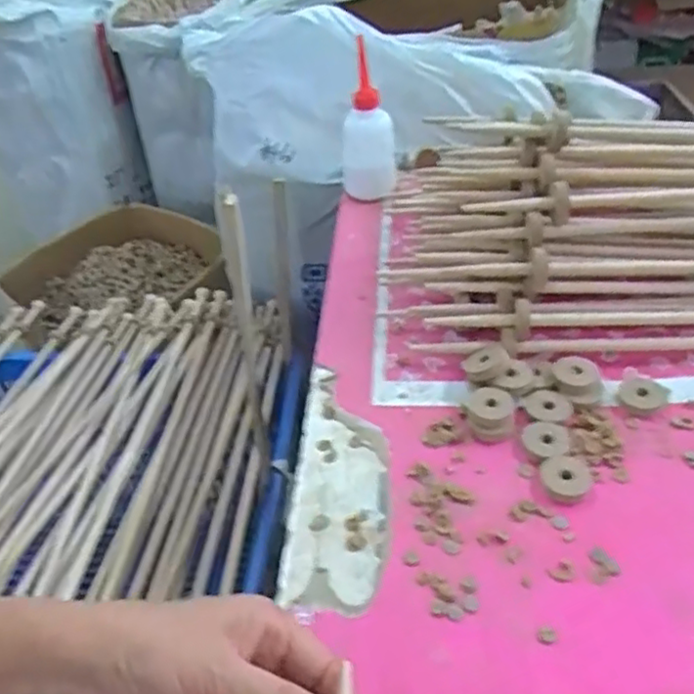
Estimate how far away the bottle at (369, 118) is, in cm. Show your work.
Opposite edges: (361, 34), (361, 201)
Actual span ≈ 18.7 cm
Span in the image = 201 - 34 = 167 px
Focal length ≈ 690 px
Distance from the camera = focal length · actual span / span in the image = 690 · 18.7 / 167 = 77.3 cm
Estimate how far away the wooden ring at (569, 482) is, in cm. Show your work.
Opposite edges: (540, 479), (593, 479)
Actual span ≈ 3.7 cm
Span in the image = 593 - 540 = 53 px
Distance from the camera = focal length · actual span / span in the image = 690 · 3.7 / 53 = 48.2 cm
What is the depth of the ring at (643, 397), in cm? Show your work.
Opposite edges: (617, 395), (669, 395)
Actual span ≈ 4.1 cm
Span in the image = 669 - 617 = 52 px
Distance from the camera = focal length · actual span / span in the image = 690 · 4.1 / 52 = 54.4 cm
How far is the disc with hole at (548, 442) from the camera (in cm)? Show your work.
Opposite edges: (520, 440), (570, 440)
Actual span ≈ 3.7 cm
Span in the image = 570 - 520 = 50 px
Distance from the camera = focal length · actual span / span in the image = 690 · 3.7 / 50 = 51.1 cm
